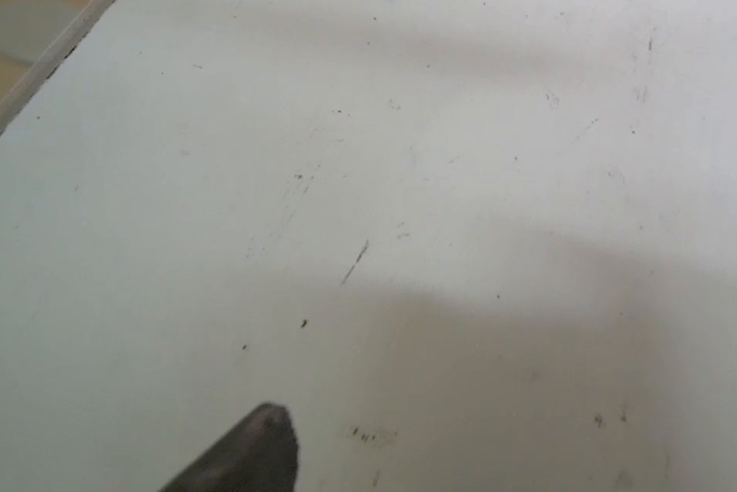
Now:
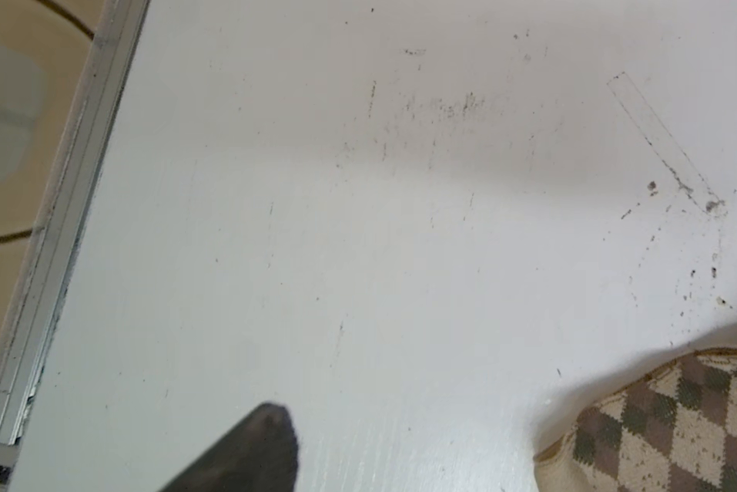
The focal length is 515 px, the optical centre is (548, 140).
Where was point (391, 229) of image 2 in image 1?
out of view
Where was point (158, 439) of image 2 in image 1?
out of view
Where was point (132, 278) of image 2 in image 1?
out of view
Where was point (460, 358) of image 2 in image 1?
out of view
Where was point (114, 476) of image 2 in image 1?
out of view
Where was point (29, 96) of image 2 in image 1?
out of view
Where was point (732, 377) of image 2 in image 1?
out of view
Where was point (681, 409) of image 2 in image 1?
out of view
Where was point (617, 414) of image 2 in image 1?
out of view
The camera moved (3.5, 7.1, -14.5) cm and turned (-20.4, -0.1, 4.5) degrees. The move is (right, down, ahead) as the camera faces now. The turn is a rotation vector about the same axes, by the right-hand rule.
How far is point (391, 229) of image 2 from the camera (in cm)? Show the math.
In image 1: out of view, so can't triangulate
Estimated depth ≈ 27.7 cm
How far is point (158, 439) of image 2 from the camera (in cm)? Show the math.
In image 1: out of view, so can't triangulate
Estimated depth ≈ 26.4 cm
